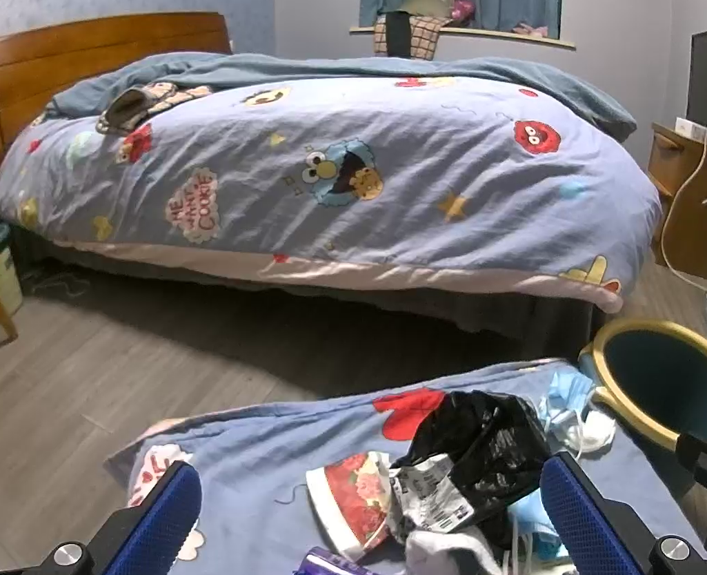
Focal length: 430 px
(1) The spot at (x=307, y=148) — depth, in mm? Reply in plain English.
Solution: The spot at (x=307, y=148) appears at a camera distance of 723 millimeters.
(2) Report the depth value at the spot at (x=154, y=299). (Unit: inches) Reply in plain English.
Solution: From the lens, the spot at (x=154, y=299) is about 44.2 inches away.
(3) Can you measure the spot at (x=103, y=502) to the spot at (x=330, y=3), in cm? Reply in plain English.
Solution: The straight-line distance between the spot at (x=103, y=502) and the spot at (x=330, y=3) is 345.9 centimeters.
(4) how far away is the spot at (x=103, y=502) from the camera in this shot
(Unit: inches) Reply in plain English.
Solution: From the lens, the spot at (x=103, y=502) is about 22.1 inches away.
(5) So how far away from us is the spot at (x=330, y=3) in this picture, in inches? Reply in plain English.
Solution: From where the picture was taken, the spot at (x=330, y=3) is about 111.0 inches away.
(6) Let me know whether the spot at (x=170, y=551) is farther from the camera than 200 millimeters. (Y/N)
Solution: N
